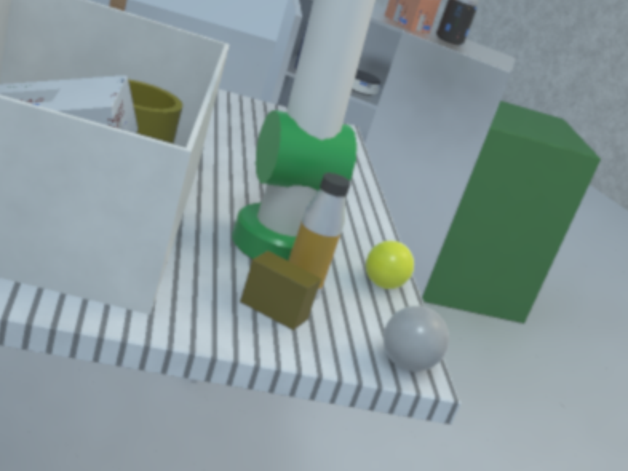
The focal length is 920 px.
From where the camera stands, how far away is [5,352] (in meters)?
2.171

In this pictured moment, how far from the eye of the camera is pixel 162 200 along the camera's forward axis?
83.0 centimetres

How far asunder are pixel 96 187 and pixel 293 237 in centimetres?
27.6

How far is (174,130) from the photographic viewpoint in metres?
1.046

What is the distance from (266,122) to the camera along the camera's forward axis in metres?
1.033

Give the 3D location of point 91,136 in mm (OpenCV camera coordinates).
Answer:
(-188, -84, 806)

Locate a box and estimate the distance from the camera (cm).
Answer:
(280, 289), 92.2 cm

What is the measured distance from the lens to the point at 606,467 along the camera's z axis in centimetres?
245.0

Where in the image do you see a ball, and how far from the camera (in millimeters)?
(389, 264), 1039 millimeters

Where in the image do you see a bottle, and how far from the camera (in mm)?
(321, 227), 953 mm

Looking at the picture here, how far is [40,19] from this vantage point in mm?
1141

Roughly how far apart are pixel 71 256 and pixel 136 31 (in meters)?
0.393

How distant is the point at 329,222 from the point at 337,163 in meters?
0.084

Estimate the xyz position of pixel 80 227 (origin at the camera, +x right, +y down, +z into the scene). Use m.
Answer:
(-0.207, -0.006, 0.842)

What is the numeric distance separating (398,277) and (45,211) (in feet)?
1.305

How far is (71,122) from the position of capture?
80.1 centimetres

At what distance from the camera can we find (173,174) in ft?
2.690
